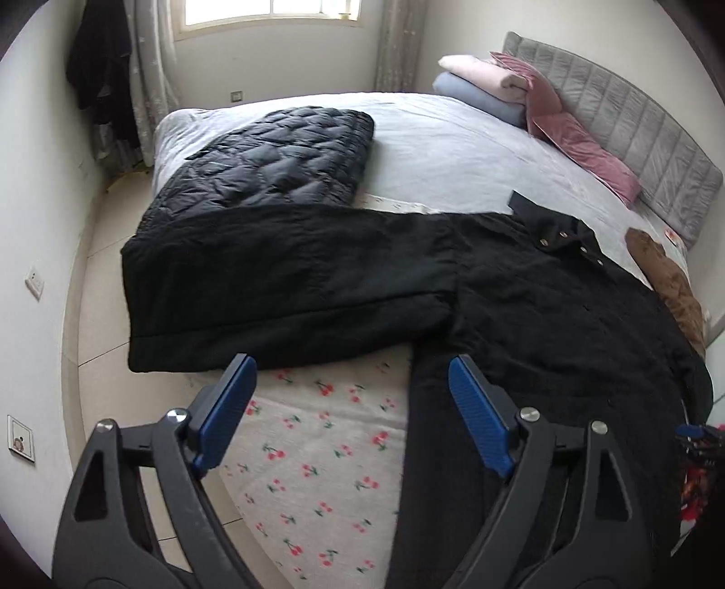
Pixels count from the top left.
Operator: For this image, determine the depth of the spot at 370,214. (in inches) Roughly is fine. Digits only.
Robot: 15
Operator: Is the distance from the camera to the spot at 587,321 greater than the distance to the spot at 436,315?
Robot: Yes.
Operator: Which one's nearer, the spot at 412,87 or the spot at 309,439?
Robot: spot at 309,439
